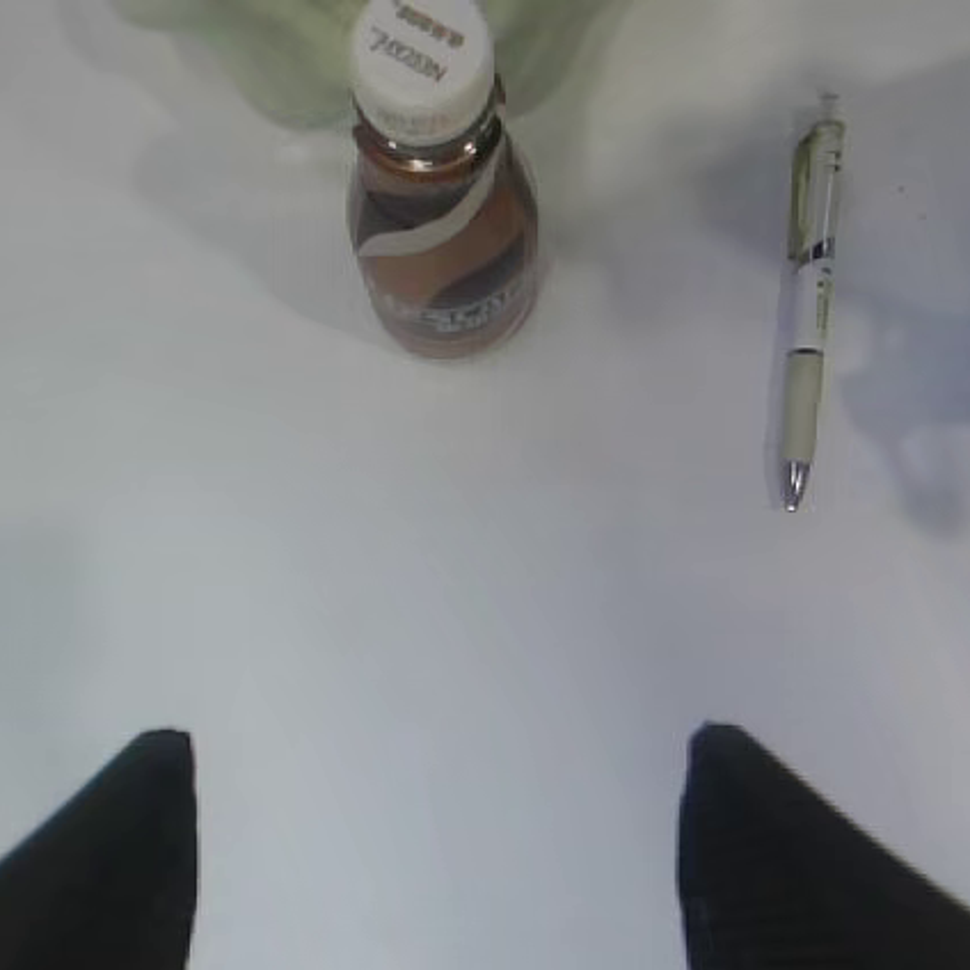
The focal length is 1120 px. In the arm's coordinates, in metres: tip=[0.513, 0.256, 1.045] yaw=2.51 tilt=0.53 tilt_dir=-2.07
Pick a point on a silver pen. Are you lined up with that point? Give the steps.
Silver pen: at (817, 158)
Spot straight below the gripper: (486, 724)
Offset right in the image: about 0.117 m
Offset up in the image: about 0.196 m
Image right, in the arm's axes = (cos(yaw), sin(yaw)) = (cos(2.51), sin(2.51)) = (-0.807, 0.590)
Image up, in the arm's axes = (-sin(yaw), cos(yaw)) = (-0.590, -0.807)
Move = offset right * image right + offset up * image up = 0.117 * (-0.807, 0.590) + 0.196 * (-0.590, -0.807) = (-0.210, -0.089) m
Target = tip + move = (0.513, 0.256) + (-0.210, -0.089) = (0.303, 0.167) m
Distance to move = sqrt((-0.210)^2 + (-0.089)^2) = 0.228 m
Lined up (within 0.02 m)? 0.228 >= 0.02, so no
